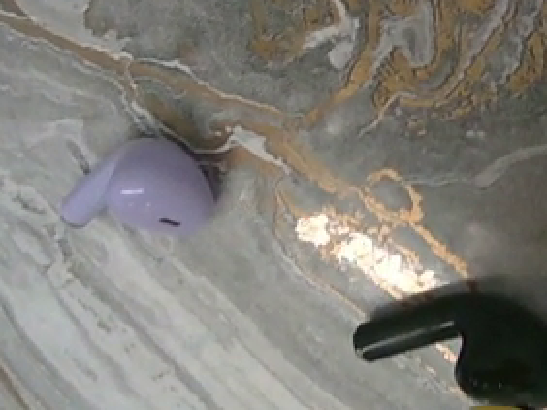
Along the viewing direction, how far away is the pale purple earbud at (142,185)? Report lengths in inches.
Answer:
Around 4.8in.
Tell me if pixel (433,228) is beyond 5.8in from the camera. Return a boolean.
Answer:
False
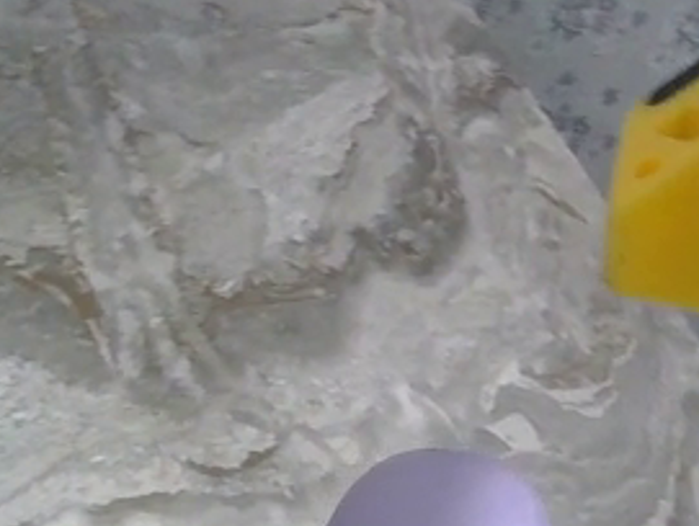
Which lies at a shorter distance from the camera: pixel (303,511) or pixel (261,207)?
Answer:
Pixel (303,511).
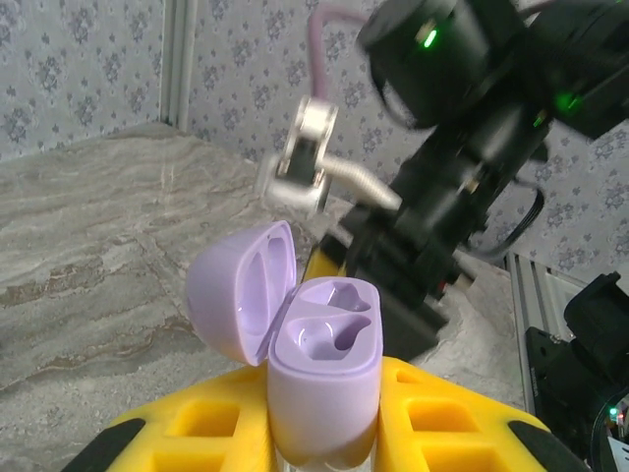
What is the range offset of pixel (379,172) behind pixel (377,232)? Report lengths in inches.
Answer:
Around 21.0in.
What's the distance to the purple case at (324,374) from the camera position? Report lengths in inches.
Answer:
Around 2.4in.
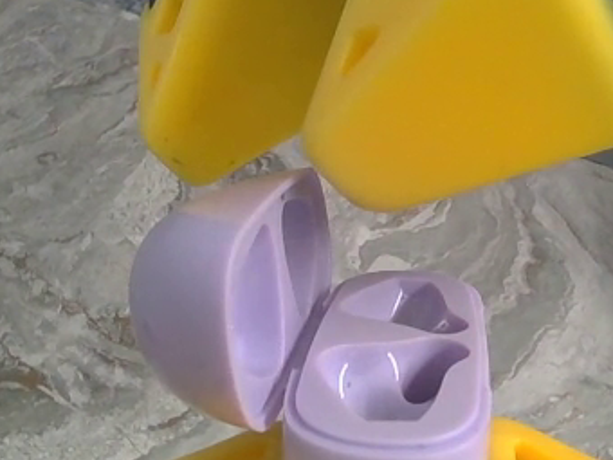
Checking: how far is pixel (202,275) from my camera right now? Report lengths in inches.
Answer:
Around 2.6in.
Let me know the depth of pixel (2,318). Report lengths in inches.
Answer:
Around 14.8in.
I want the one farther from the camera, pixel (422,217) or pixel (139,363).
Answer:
Pixel (422,217).
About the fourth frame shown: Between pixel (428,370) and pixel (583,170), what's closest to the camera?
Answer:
Pixel (428,370).
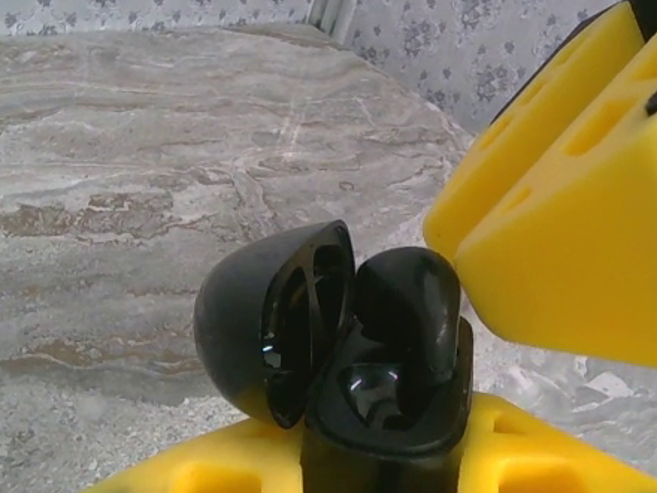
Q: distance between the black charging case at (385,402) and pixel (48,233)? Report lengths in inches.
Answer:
Around 11.9in.
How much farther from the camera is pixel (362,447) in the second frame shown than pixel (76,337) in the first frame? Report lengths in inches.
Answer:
9.1in.
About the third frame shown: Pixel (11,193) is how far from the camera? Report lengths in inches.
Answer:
Around 18.4in.
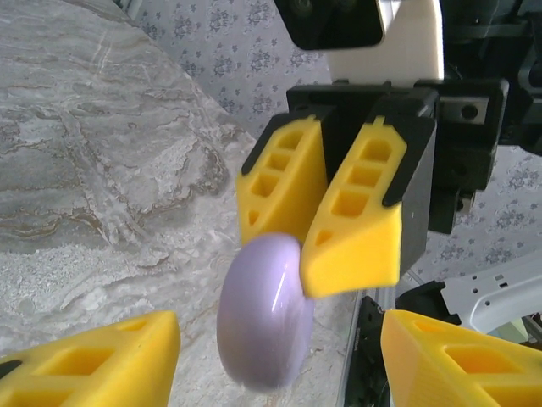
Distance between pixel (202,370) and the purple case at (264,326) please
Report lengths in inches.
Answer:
Around 10.7in.
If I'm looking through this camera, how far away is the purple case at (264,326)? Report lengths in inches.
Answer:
Around 3.6in.
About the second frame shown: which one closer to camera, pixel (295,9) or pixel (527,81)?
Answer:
Pixel (295,9).
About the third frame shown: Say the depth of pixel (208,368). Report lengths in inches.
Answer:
Around 13.7in.
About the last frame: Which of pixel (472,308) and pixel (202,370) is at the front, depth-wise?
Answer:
Pixel (202,370).
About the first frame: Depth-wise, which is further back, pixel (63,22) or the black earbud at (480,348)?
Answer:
Pixel (63,22).
